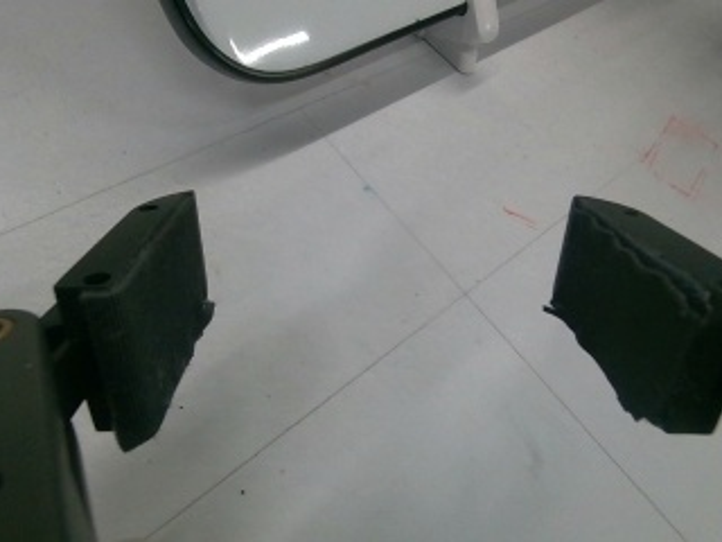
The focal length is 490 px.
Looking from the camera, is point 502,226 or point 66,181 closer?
point 66,181

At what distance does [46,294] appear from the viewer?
134mm

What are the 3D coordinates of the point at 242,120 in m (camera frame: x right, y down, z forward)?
(-0.043, -0.055, 0.178)

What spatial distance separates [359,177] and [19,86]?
0.399 ft

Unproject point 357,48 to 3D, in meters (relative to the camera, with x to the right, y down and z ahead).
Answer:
(-0.001, -0.076, 0.168)

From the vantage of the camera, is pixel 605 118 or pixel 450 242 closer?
pixel 450 242

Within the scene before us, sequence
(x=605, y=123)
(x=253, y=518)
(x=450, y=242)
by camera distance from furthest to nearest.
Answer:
(x=605, y=123), (x=450, y=242), (x=253, y=518)

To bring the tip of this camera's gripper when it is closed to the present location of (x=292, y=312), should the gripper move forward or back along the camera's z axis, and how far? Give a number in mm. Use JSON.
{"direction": "forward", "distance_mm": 39}

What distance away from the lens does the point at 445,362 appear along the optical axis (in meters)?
0.15

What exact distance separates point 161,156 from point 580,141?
0.17 meters

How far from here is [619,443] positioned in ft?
0.48

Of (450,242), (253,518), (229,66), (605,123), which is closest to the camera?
(253,518)

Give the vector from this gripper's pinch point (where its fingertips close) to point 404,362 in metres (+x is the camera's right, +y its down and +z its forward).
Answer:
(0.010, 0.032, 0.039)

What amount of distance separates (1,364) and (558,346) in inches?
5.82

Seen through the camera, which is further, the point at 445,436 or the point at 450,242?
the point at 450,242

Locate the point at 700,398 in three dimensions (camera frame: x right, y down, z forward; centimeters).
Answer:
(5.2, 2.0, 7.5)

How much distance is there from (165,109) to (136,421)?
130 mm

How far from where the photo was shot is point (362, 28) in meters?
0.17

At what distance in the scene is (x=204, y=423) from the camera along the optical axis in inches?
4.99

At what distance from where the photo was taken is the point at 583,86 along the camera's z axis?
0.23 meters

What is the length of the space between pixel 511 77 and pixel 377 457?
6.88 inches

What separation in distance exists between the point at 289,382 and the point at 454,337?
5.3 cm

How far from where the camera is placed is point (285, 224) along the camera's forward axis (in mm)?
161

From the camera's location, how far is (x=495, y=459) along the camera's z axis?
5.42 inches

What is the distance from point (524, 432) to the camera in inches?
5.64

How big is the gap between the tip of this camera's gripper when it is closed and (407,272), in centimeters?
5.5

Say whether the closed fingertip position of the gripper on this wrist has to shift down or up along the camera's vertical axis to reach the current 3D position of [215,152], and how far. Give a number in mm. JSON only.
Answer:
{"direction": "up", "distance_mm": 37}
